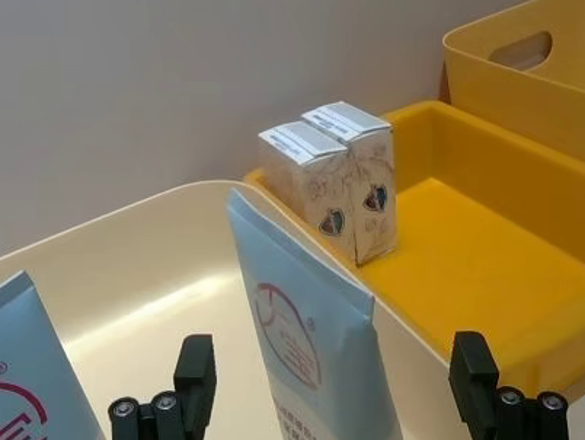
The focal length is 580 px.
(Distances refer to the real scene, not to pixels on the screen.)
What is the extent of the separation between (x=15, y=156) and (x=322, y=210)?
19.2 centimetres

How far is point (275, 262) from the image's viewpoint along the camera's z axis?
0.566ft

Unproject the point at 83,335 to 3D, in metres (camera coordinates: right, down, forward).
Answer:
(-0.147, 0.082, 0.404)

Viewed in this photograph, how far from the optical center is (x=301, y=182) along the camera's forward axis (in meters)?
0.359

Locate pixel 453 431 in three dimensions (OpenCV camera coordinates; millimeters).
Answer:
(73, 96, 252)

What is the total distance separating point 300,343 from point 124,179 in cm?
25.4

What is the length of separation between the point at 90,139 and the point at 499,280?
0.285 metres

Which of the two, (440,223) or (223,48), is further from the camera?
(440,223)

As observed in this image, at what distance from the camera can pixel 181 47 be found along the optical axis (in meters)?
0.373

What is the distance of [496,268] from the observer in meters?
0.394

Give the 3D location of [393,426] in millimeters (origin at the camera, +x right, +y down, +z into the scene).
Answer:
(32, 66, 179)

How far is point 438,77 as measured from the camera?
478 mm

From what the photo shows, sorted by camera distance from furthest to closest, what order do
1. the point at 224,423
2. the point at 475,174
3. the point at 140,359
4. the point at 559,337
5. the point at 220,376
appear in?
the point at 475,174
the point at 140,359
the point at 220,376
the point at 224,423
the point at 559,337

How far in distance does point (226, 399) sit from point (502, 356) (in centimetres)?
17.3

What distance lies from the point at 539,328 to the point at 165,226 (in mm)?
260

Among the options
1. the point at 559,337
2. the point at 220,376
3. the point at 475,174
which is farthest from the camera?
the point at 475,174

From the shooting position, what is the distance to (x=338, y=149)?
1.188ft

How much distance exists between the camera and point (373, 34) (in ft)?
1.423

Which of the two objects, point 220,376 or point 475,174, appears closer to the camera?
point 220,376

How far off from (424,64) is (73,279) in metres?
0.314

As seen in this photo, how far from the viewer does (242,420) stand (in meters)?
0.330

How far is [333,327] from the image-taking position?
0.497ft

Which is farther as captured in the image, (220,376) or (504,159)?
(504,159)
